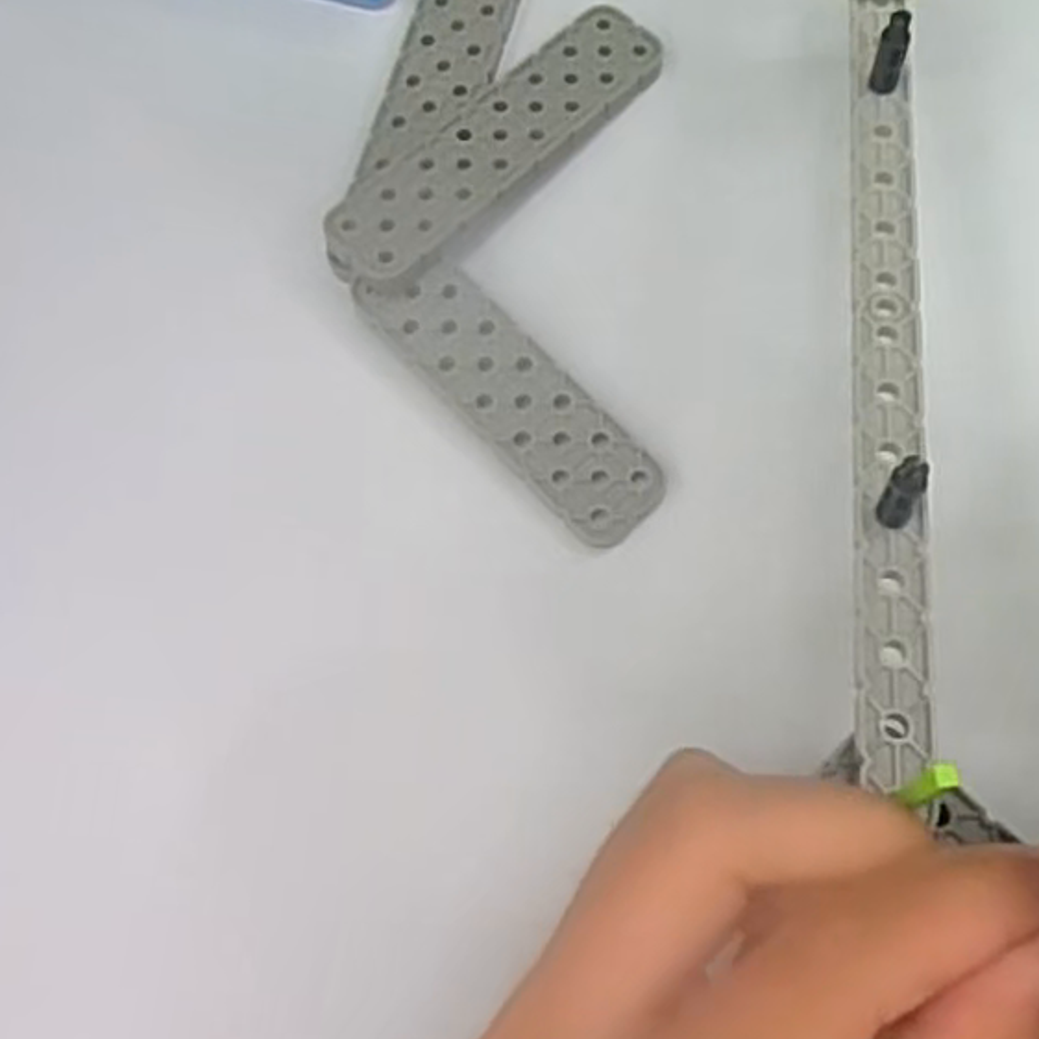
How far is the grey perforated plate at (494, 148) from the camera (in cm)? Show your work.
Opposite edges: (335, 271), (650, 34)
Real span ≈ 9.8 cm
Span in pixels = sqrt((650 - 335)^2 + (271 - 34)^2) = 394 px
Focal length ≈ 1220 px
Depth = focal length * real span / span in pixels = 1220 * 9.8 / 394 = 30.3 cm
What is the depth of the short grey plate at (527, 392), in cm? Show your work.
Opposite edges: (359, 284), (615, 546)
Real span ≈ 8.5 cm
Span in pixels = sqrt((615 - 359)^2 + (546 - 284)^2) = 366 px
Depth = focal length * real span / span in pixels = 1220 * 8.5 / 366 = 28.3 cm
